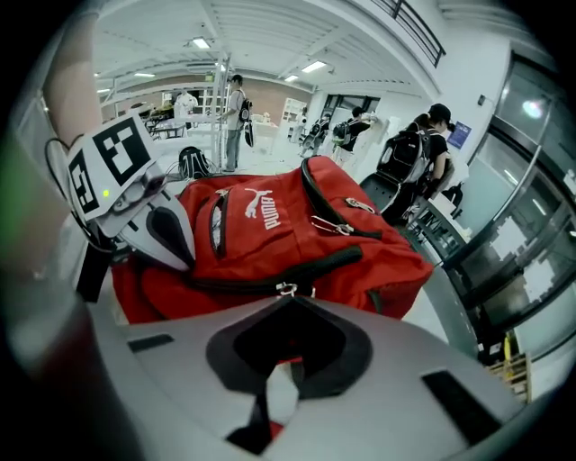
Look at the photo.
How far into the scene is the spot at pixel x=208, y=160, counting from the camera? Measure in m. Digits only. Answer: 1.469
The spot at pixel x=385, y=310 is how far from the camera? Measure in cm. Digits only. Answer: 13.2
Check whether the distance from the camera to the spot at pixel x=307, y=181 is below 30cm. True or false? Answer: True.
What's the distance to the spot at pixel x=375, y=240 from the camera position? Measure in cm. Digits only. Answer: 13.4
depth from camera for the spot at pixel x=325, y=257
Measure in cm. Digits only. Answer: 12.0
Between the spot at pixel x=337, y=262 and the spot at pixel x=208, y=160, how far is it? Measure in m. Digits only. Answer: 1.980
